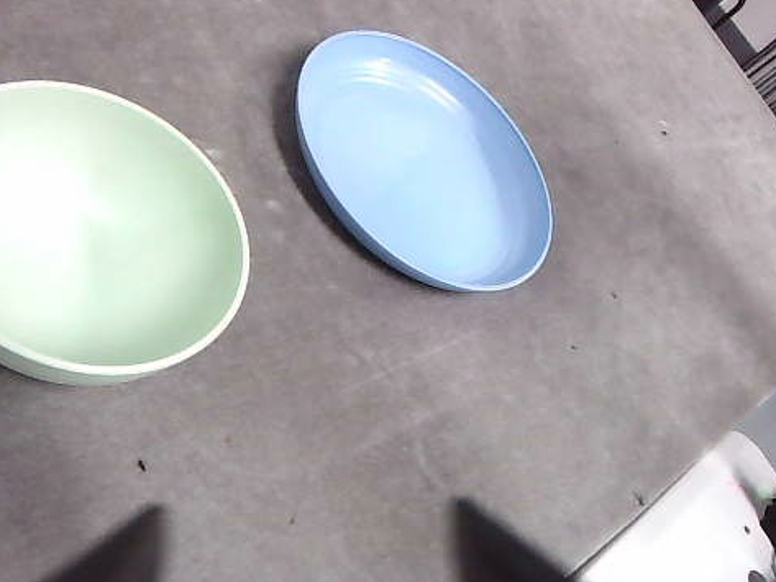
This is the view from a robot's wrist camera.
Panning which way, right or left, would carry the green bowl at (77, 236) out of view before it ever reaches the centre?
right
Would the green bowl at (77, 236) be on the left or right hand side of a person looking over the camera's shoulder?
left
